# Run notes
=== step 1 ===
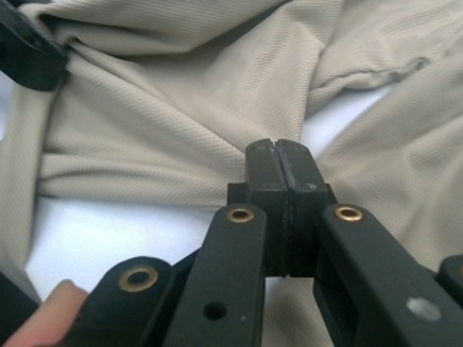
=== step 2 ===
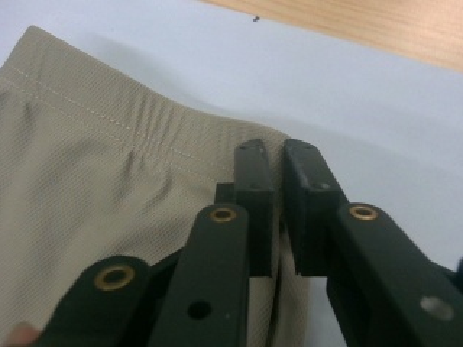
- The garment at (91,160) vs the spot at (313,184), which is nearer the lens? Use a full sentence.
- Depth-wise, of the garment at (91,160) and the spot at (313,184), the nearer is the spot at (313,184).
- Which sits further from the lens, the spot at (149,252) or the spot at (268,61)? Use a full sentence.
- Of the two, the spot at (268,61) and the spot at (149,252), the farther is the spot at (268,61).
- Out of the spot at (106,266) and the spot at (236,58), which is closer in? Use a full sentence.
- For the spot at (106,266) versus the spot at (236,58), closer to the camera is the spot at (106,266).
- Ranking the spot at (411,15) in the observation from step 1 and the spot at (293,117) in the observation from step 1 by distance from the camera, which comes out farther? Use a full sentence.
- Measured from the camera, the farther of the spot at (411,15) in the observation from step 1 and the spot at (293,117) in the observation from step 1 is the spot at (411,15) in the observation from step 1.
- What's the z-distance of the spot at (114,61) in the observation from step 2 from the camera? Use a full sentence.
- The estimated depth of the spot at (114,61) in the observation from step 2 from the camera is 16.3 cm.
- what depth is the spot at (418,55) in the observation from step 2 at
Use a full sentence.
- The estimated depth of the spot at (418,55) in the observation from step 2 from the camera is 16.1 cm.
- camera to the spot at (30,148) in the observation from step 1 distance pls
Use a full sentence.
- From where the picture was taken, the spot at (30,148) in the observation from step 1 is about 11.8 cm away.
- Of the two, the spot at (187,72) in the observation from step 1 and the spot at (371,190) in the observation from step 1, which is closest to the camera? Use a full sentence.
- Weighing the spot at (187,72) in the observation from step 1 against the spot at (371,190) in the observation from step 1 for camera distance, the nearer is the spot at (371,190) in the observation from step 1.
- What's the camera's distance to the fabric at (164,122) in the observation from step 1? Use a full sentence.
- The fabric at (164,122) in the observation from step 1 is at a depth of 11.4 cm.
